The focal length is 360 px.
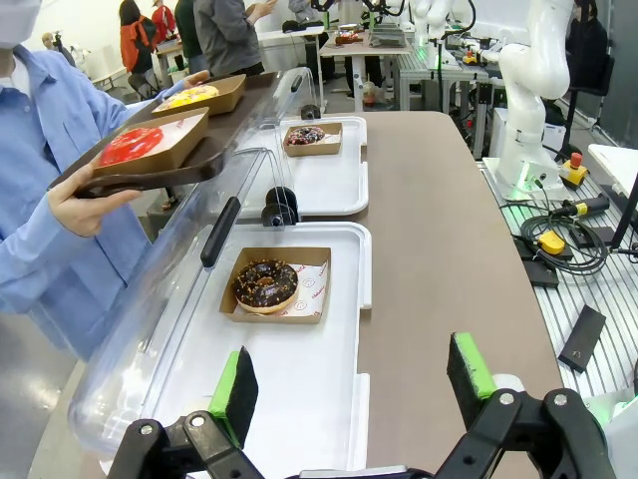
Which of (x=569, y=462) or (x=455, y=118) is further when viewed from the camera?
(x=455, y=118)

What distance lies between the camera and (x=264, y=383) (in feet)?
1.358

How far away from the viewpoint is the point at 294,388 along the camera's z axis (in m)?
0.405

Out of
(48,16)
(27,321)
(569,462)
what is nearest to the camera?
(569,462)

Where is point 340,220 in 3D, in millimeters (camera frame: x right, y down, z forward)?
(42, -43, 647)

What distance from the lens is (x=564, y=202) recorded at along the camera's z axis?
80.1 cm

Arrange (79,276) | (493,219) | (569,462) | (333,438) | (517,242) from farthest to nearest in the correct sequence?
(517,242), (493,219), (79,276), (333,438), (569,462)

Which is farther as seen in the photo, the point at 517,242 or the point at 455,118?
the point at 455,118

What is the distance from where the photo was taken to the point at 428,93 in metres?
2.777

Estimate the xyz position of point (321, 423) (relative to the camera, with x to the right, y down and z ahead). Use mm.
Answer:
(5, 198, 368)

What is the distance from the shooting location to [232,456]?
0.274 ft

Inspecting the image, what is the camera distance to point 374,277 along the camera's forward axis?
0.534 meters

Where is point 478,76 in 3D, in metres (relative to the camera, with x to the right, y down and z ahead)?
(1.024, -1.068, 1.980)

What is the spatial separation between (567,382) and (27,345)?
2.307m

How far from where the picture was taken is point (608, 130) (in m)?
2.715

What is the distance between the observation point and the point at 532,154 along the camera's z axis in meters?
0.836

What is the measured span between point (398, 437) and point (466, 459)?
0.323 metres

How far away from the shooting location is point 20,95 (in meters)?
0.364

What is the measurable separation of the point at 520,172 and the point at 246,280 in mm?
790

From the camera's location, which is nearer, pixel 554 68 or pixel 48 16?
pixel 554 68

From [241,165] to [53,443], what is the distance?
156.0cm

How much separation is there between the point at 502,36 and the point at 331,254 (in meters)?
2.446

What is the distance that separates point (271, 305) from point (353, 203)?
27.7 cm
